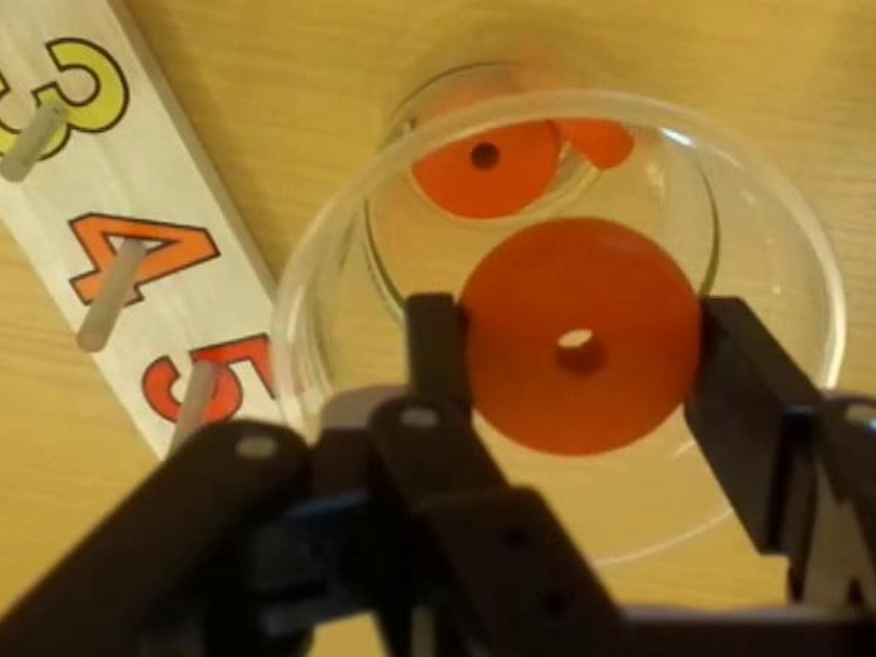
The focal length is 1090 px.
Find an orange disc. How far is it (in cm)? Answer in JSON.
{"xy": [578, 295], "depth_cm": 15.9}
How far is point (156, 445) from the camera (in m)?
0.312
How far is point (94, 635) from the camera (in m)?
0.090
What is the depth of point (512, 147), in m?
0.258
